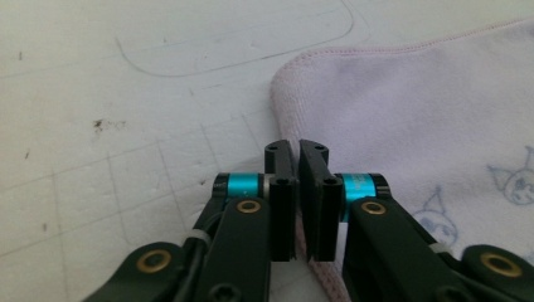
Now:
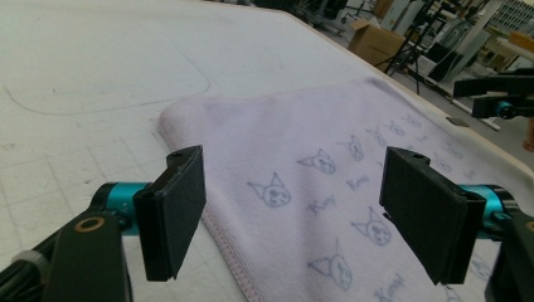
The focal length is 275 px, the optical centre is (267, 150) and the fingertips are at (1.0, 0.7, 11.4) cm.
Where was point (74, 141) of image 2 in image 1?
[187, 117]
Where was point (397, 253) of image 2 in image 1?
out of view
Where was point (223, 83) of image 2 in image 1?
[373, 18]
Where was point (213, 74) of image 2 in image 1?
[358, 3]
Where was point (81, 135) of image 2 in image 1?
[194, 108]
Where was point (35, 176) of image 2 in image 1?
[147, 170]
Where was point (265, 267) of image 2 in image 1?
out of view
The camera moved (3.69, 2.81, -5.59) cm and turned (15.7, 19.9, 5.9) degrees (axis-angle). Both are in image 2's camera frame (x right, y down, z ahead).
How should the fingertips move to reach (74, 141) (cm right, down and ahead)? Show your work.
Match in image 1: (187, 117)
Lens distortion: small
With the camera's turn undone = (187, 117) rotated by (-15.7, -19.9, -5.9) degrees = (65, 210)
Shift in y = 210 - 141 = 69 px
Pixels from centre = 210 - 150 = 60 px
Depth = (focal length * move down - pixels from centre * move ahead) / shift = (275 * 2.81 - 60 * (-5.59)) / 69 = (772.75 - (-335.4)) / 69 = 1108.15 / 69 = 16.1 cm
Right of the camera = (x - centre x) * depth / focal length = (74 - 267) * 16.1 / 275 = -11.3 cm
Down from the camera = (y - centre y) * depth / focal length = (141 - 150) * 16.1 / 275 = -0.5 cm
From the fingertips = (right, down, depth) - fingertips = (-11.3, -0.5, 16.1) - (1.0, 0.7, 11.4) = (-12.3, -1.2, 4.7) cm
Would closing now pinch that exact spot? no
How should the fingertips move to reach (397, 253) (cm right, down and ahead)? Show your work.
Match in image 1: out of view, so can't triangulate
Depth by eye ≈ 18.1 cm
Right of the camera = (x - centre x) * depth / focal length = (397 - 267) * 18.1 / 275 = 8.6 cm
Down from the camera = (y - centre y) * depth / focal length = (253 - 150) * 18.1 / 275 = 6.8 cm
From the fingertips = (right, down, depth) - fingertips = (8.6, 6.8, 18.1) - (1.0, 0.7, 11.4) = (7.6, 6.1, 6.7) cm
Would closing now pinch that exact spot? no
